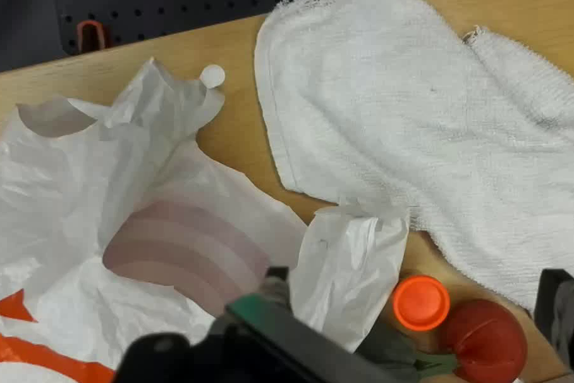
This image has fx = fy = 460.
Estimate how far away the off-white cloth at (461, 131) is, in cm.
43.2
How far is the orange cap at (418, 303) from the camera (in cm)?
42.0
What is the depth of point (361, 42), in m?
0.442
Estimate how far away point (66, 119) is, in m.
0.421
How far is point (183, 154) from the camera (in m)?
0.455
